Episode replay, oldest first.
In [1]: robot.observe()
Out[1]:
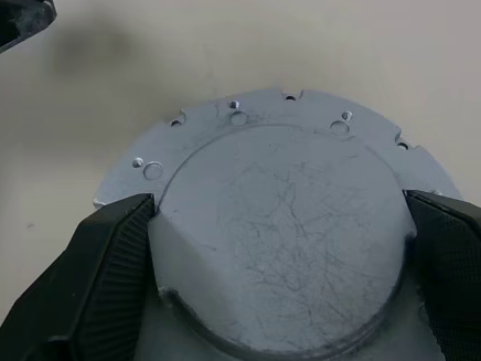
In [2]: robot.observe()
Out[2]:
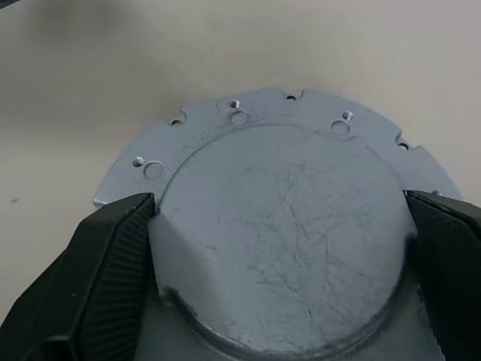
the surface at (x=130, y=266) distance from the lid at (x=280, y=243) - 3.0 centimetres.
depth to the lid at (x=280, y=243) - 9.1 centimetres.
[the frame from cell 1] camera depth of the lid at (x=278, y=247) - 9.1 centimetres.
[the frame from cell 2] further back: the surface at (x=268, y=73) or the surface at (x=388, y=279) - The surface at (x=268, y=73).
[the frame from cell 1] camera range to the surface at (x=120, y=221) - 8.0 centimetres.
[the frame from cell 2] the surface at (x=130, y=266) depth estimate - 8.1 centimetres.
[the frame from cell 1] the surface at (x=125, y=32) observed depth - 18.8 centimetres.
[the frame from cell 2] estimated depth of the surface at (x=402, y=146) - 10.8 centimetres.
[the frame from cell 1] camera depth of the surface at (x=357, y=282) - 8.7 centimetres.
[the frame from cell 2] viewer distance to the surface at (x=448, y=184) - 10.1 centimetres.
